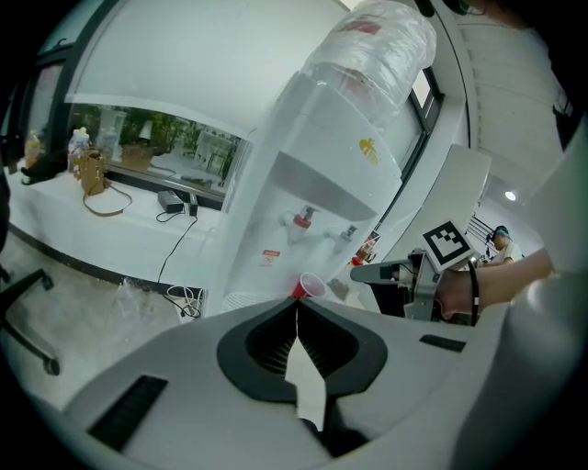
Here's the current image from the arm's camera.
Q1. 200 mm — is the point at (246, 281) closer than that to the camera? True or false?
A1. false

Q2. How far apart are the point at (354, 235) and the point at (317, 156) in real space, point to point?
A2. 212 mm

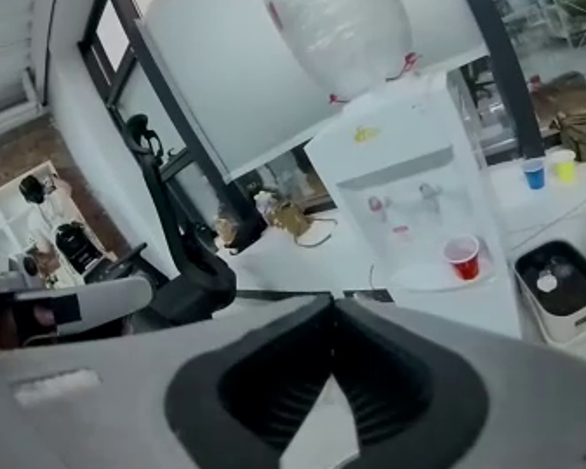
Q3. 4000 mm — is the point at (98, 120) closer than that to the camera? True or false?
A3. true

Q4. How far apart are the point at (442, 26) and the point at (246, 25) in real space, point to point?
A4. 879 mm

